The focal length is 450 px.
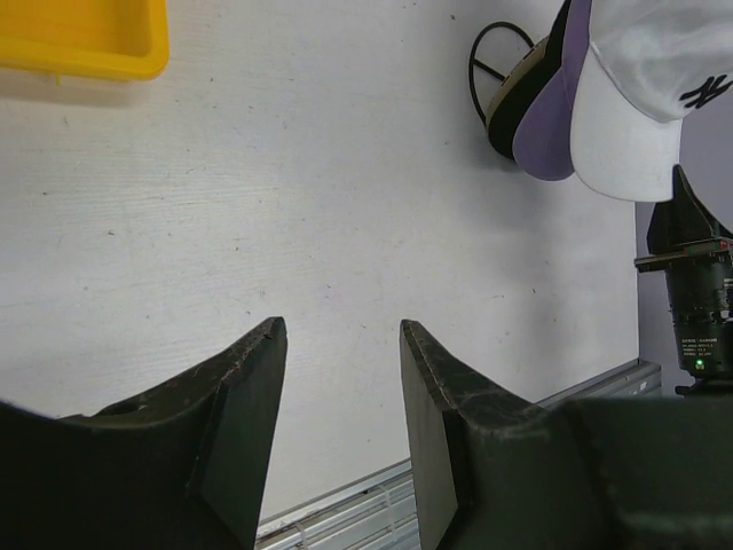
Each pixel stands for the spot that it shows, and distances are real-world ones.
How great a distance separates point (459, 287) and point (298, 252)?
208 mm

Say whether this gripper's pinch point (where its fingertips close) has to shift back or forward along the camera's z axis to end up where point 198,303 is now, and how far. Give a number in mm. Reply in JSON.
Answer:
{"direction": "forward", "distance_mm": 217}

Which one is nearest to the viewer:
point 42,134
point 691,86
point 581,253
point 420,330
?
point 420,330

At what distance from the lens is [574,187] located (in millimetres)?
637

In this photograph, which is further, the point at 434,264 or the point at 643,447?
the point at 434,264

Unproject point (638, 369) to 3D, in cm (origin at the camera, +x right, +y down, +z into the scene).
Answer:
(47.4, 15.2, 75.3)

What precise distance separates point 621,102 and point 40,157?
0.460 meters

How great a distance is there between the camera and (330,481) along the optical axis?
0.439 metres

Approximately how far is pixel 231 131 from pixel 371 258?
177 millimetres

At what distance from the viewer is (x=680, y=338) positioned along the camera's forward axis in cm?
44.0

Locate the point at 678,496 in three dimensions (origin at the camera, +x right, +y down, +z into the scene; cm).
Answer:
(2.1, 1.4, 3.0)

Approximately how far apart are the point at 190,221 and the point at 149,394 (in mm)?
299

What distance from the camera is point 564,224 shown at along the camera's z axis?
628 millimetres

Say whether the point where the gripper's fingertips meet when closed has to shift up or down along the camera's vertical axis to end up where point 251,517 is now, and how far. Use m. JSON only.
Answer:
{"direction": "down", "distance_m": 0.041}

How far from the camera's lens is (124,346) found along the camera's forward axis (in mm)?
338

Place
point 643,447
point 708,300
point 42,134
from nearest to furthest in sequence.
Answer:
point 643,447 < point 42,134 < point 708,300

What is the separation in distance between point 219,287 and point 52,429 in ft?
1.128

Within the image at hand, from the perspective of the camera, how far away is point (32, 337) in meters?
0.306

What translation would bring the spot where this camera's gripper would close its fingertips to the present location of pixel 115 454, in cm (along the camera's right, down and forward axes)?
(-2.2, 0.3, -10.0)

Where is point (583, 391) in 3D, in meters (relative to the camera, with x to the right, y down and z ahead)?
(0.335, 0.166, 0.662)

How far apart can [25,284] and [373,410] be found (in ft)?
1.048

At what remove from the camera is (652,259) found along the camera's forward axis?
0.455m

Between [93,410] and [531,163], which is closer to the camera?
[93,410]

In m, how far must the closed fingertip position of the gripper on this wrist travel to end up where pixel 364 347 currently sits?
0.310

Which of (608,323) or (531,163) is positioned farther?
(608,323)

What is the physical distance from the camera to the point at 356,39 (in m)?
0.437

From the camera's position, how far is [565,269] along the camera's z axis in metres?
0.632
